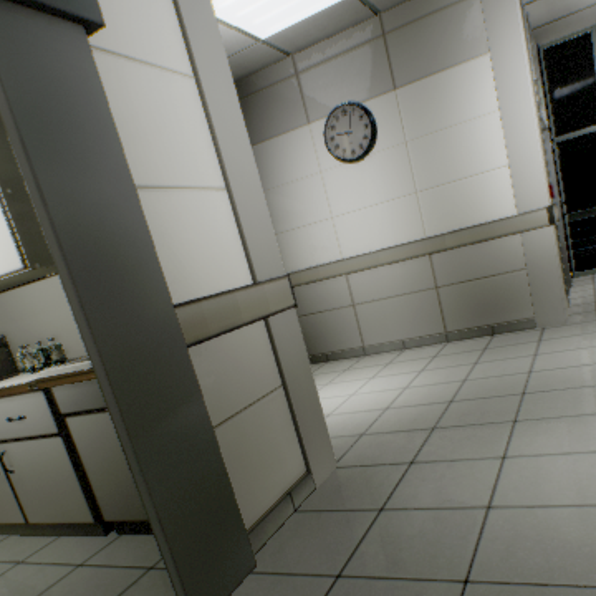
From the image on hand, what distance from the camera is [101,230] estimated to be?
190cm

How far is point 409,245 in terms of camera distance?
5.70 metres

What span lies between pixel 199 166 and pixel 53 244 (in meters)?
0.97

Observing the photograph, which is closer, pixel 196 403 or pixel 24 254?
pixel 196 403

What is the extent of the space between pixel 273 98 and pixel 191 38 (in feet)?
12.1

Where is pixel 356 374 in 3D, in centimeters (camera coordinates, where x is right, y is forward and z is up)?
(61, 530, -80)

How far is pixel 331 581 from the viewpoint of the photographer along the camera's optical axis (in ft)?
6.16

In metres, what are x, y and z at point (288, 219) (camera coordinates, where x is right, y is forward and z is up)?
(-0.07, 6.39, 0.86)

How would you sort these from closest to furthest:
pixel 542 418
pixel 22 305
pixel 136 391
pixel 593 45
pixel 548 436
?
1. pixel 136 391
2. pixel 548 436
3. pixel 542 418
4. pixel 22 305
5. pixel 593 45

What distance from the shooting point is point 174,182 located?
7.87 feet

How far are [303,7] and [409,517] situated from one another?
449cm

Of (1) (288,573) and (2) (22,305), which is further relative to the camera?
(2) (22,305)

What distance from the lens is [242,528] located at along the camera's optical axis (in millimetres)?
2129

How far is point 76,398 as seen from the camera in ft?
8.98

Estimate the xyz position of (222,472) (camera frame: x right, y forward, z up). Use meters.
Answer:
(-0.30, 2.11, -0.72)

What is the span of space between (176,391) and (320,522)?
97 centimetres

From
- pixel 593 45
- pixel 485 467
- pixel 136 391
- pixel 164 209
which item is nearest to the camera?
pixel 136 391

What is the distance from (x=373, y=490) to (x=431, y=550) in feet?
2.22

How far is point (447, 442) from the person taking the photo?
115 inches

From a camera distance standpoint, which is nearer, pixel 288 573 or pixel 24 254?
pixel 288 573

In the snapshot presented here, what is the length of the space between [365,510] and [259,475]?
20.8 inches

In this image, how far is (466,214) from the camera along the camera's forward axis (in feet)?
17.8

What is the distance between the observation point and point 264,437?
2.52 m
